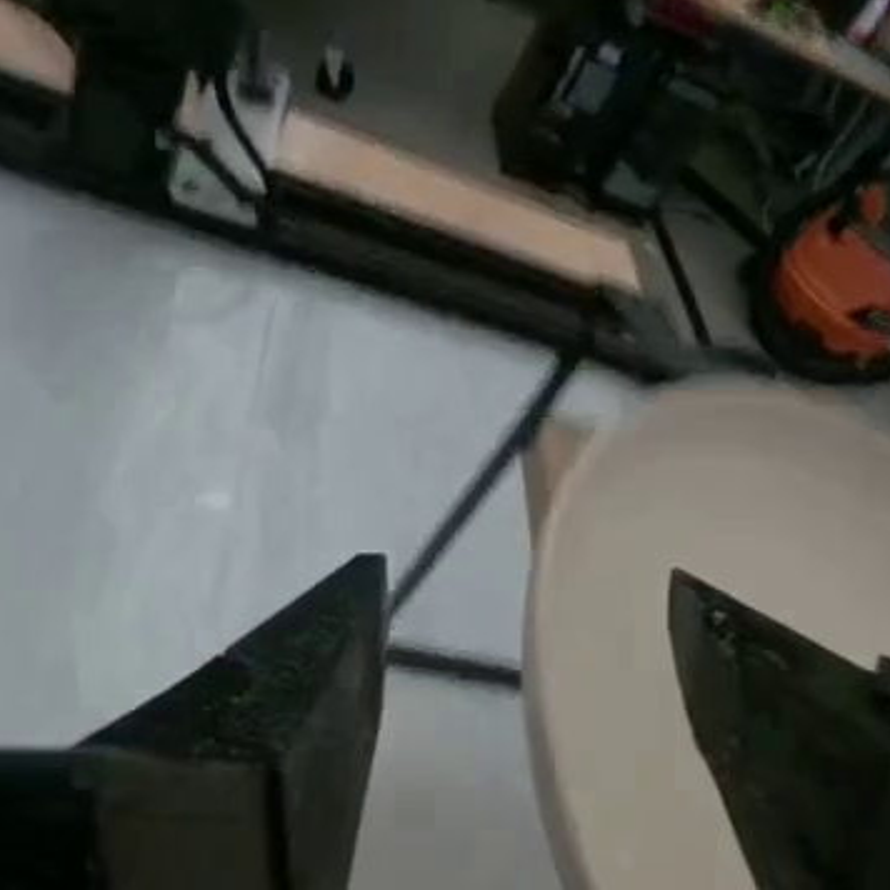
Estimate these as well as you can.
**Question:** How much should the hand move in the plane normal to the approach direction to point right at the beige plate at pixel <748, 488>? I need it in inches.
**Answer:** right by 2.9 inches and down by 1.3 inches

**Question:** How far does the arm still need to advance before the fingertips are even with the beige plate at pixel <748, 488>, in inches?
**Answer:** 4.1 inches

